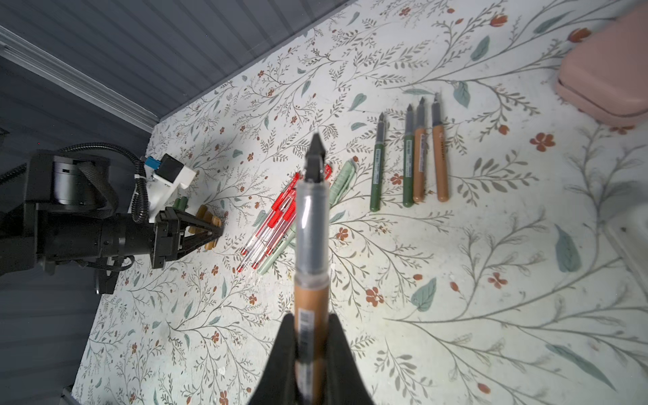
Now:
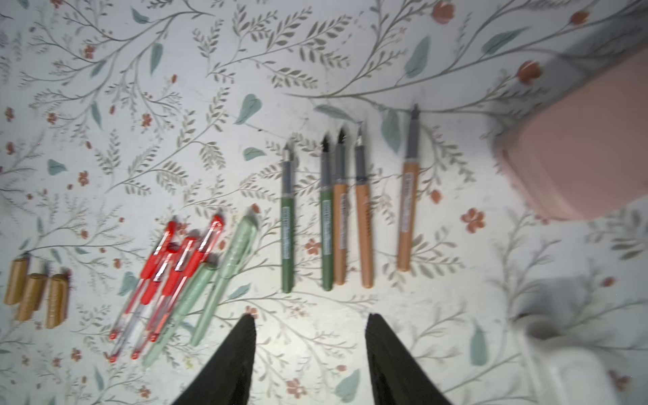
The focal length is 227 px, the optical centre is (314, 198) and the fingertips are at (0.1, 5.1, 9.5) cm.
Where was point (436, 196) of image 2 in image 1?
[504, 129]
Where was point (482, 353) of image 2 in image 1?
[572, 259]
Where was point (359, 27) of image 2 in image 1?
[436, 43]
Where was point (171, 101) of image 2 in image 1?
[310, 107]
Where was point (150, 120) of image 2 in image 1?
[295, 119]
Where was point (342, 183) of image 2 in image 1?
[422, 128]
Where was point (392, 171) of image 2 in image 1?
[463, 119]
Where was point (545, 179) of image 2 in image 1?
[603, 88]
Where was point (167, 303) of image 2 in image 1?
[284, 226]
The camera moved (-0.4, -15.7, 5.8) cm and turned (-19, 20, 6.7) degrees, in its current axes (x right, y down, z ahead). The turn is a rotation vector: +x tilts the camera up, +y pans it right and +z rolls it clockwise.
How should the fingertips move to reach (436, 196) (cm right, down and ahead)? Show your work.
In image 1: (504, 129)
Lens distortion: small
With the camera's turn undone = (504, 129) rotated by (19, -20, -6.7) degrees = (403, 41)
Shift in y = 41 - 196 = -155 px
Pixels from centre = 41 - 198 = -157 px
Depth = (focal length * move down - pixels from centre * move ahead) / shift = (227 * (-15.7) - (-157) * 5.8) / (-155) = (-3563.9 - (-910.6)) / (-155) = -2653.3 / (-155) = 17.1 cm
Right of the camera = (x - centre x) * depth / focal length = (436 - 314) * 17.1 / 227 = 9.2 cm
Down from the camera = (y - centre y) * depth / focal length = (196 - 198) * 17.1 / 227 = -0.2 cm
From the fingertips = (right, down, depth) - fingertips = (9.2, -0.2, 17.1) - (0.1, 5.1, 9.5) = (9.1, -5.3, 7.6) cm
If I closed now, would that point be between the fingertips? no
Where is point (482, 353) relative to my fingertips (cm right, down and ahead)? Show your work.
In image 1: (572, 259)
Lens distortion: small
With the camera's turn undone = (572, 259) rotated by (19, -20, -6.7) degrees = (437, 158)
Shift in y = 158 - 353 = -195 px
Pixels from centre = 158 - 198 = -40 px
Depth = (focal length * move down - pixels from centre * move ahead) / shift = (227 * (-15.7) - (-40) * 5.8) / (-195) = (-3563.9 - (-232)) / (-195) = -3331.9 / (-195) = 17.1 cm
Right of the camera ≈ 12.8 cm
Down from the camera ≈ 10.9 cm
From the fingertips = (right, down, depth) - fingertips = (12.8, 10.9, 17.1) - (0.1, 5.1, 9.5) = (12.7, 5.8, 7.6) cm
If I closed now, would that point be between the fingertips? no
